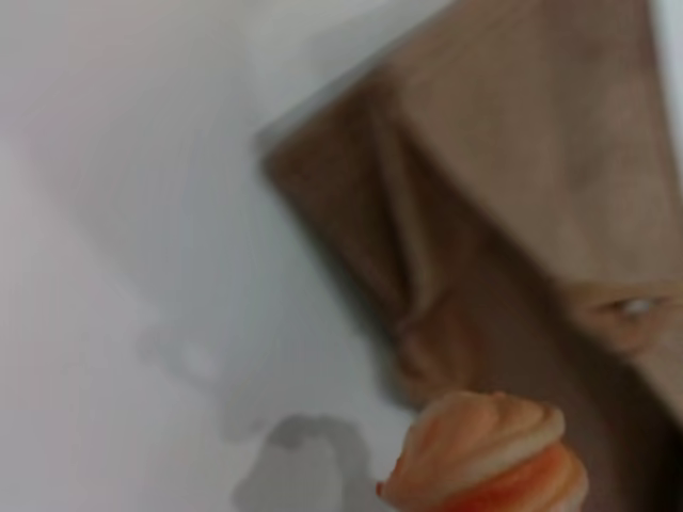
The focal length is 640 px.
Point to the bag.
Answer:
(513, 160)

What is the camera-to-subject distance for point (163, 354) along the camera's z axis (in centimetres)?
19.3

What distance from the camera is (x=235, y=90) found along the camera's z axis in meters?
0.214

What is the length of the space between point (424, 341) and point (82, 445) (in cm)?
12.1

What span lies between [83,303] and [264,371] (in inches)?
2.45

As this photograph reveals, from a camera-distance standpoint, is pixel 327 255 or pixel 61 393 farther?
pixel 327 255

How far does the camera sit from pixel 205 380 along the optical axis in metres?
0.201

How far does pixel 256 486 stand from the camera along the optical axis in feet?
0.687

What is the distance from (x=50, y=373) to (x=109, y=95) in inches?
3.13

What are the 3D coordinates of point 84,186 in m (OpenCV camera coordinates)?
(-0.074, -0.020, 0.181)

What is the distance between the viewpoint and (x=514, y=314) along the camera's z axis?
282mm

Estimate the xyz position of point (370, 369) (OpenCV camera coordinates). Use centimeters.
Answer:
(0.8, 4.2, 24.4)

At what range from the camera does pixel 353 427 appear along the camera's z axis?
0.237 m

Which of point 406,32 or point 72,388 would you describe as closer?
point 72,388

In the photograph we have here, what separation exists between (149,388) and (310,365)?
5.8cm

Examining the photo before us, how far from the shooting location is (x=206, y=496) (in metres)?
0.198

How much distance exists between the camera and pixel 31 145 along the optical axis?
0.173 meters
